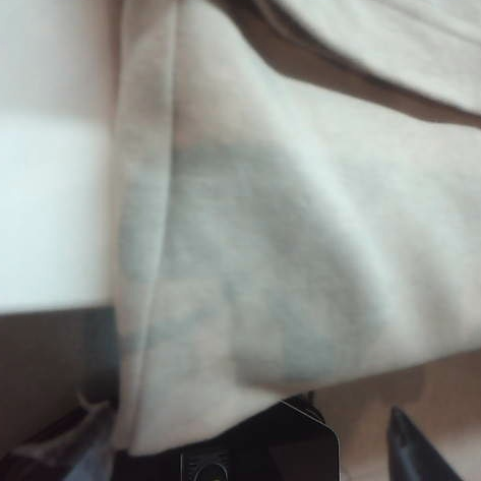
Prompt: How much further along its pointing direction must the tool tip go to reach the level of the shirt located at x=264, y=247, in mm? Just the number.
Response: 22

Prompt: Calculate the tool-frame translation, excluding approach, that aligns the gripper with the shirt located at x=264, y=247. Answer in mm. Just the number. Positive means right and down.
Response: 3, -29

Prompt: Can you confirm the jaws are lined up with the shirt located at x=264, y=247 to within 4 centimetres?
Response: yes

